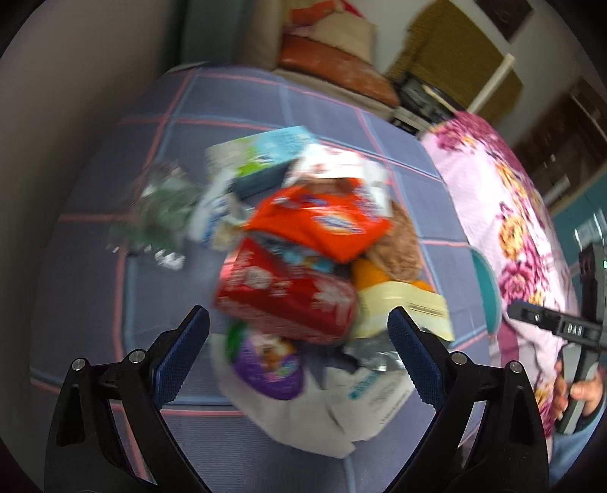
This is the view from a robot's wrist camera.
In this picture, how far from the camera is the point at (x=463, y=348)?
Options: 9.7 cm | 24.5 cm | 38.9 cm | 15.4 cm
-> 24.5 cm
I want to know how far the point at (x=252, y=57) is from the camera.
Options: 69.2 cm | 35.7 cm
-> 69.2 cm
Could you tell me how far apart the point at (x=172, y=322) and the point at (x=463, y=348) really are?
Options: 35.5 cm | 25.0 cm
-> 35.5 cm
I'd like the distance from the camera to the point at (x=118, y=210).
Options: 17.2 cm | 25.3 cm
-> 17.2 cm
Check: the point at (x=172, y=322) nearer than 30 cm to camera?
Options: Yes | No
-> Yes
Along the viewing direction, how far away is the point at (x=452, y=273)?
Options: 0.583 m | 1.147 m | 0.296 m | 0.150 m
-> 0.296 m
